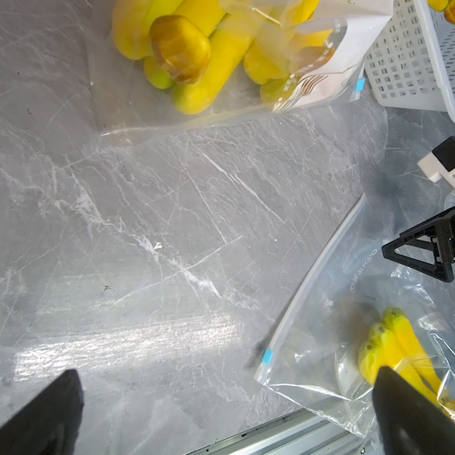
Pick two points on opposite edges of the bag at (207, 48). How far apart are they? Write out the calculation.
Actual size ≈ 20.9 cm
Opposite edges: (87, 48), (368, 48)
Size in the image = 368 − 87 = 281 px
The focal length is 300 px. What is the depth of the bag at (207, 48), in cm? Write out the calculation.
Distance = focal length × actual size ÷ size in the image = 300 × 20.9 ÷ 281 = 22.3 cm
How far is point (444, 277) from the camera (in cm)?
33.6
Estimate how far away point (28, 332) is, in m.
0.223
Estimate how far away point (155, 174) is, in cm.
26.5
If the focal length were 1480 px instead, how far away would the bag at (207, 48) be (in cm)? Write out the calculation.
Distance = focal length × actual size ÷ size in the image = 1480 × 20.9 ÷ 281 = 110.1 cm
